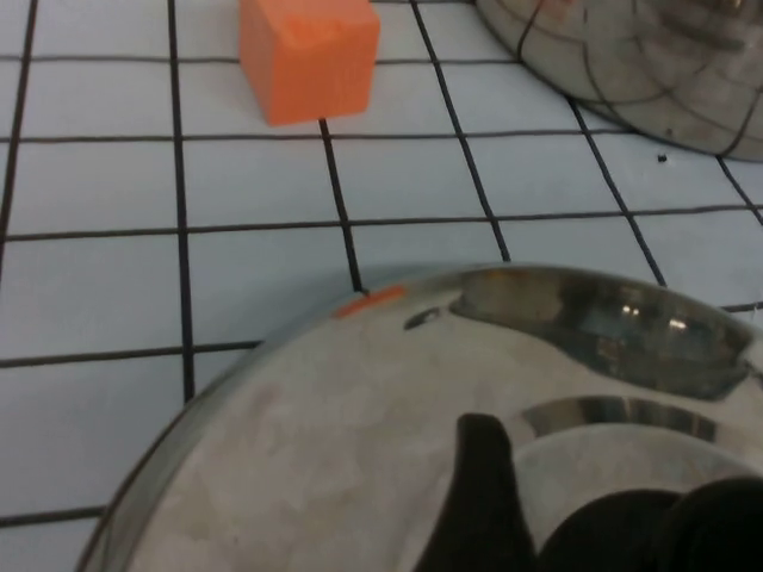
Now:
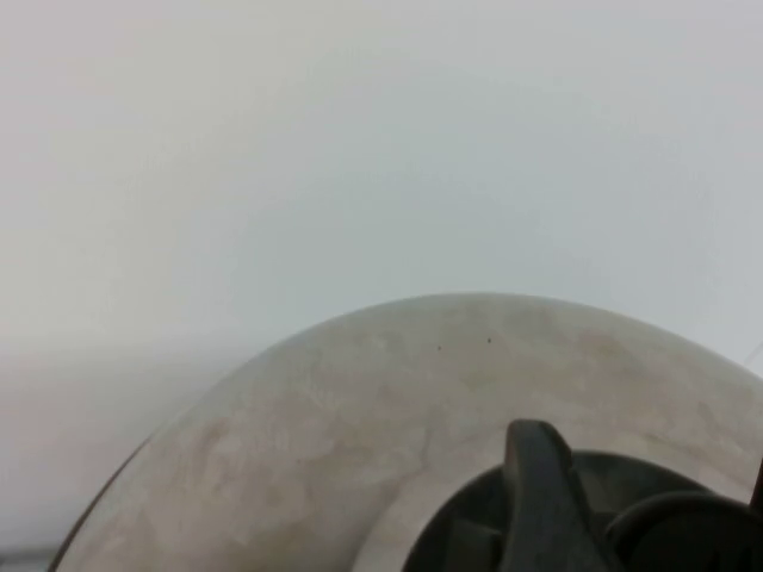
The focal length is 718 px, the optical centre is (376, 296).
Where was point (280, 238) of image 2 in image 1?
out of view
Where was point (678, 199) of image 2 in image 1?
out of view
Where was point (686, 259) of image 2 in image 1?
out of view
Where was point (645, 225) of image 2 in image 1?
out of view
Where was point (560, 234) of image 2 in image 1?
out of view
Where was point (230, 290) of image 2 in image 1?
out of view
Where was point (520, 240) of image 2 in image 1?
out of view
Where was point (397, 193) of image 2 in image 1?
out of view
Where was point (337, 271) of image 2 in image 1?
out of view
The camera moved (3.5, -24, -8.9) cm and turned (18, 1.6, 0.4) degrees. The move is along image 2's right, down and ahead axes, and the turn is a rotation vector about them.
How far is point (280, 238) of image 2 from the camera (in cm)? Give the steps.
Same point in image 1: out of view, so can't triangulate
Depth ≈ 36.7 cm
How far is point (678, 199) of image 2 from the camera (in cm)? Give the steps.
Same point in image 1: out of view, so can't triangulate
Depth ≈ 41.6 cm
